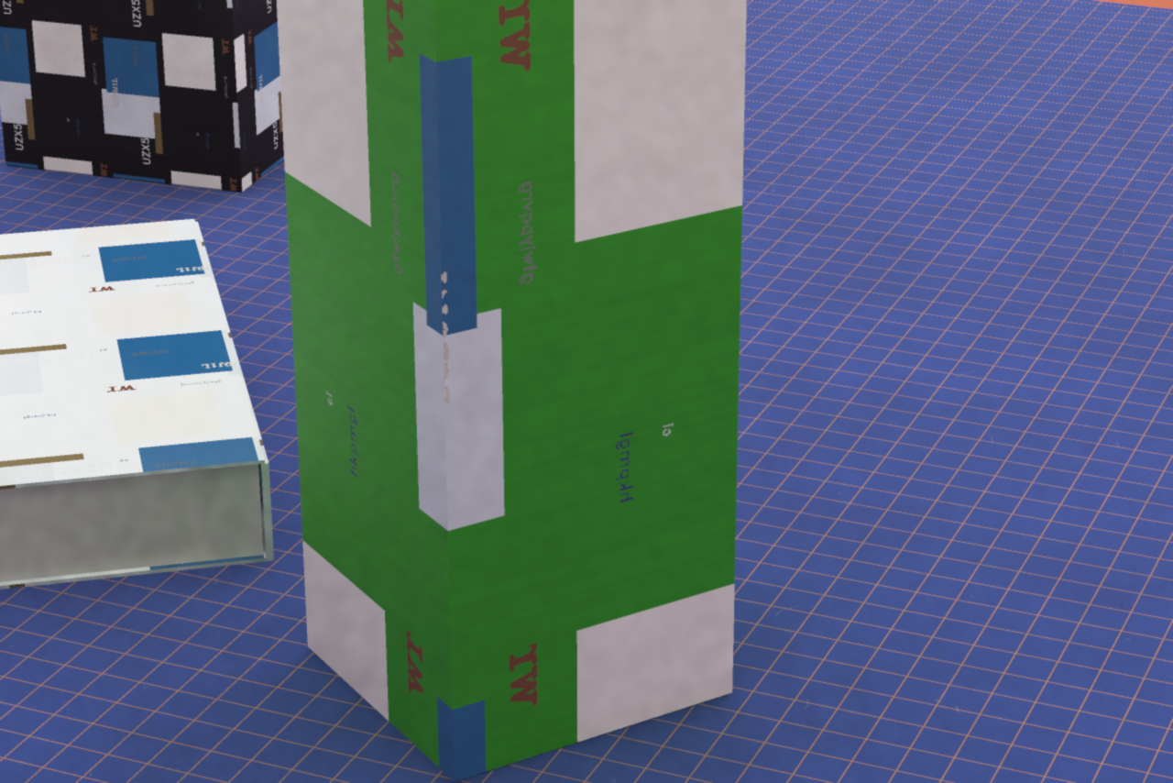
From the lens, the spot at pixel (805,408) is about 836mm away.
distance from the spot at pixel (199,293) to the spot at pixel (468,674) is roughly 239mm
The actual distance between the spot at pixel (805,408) and the spot at pixel (346,465) is close to 213mm.
Of the spot at pixel (751,256) and the spot at pixel (667,232), nearest the camera position is the spot at pixel (667,232).
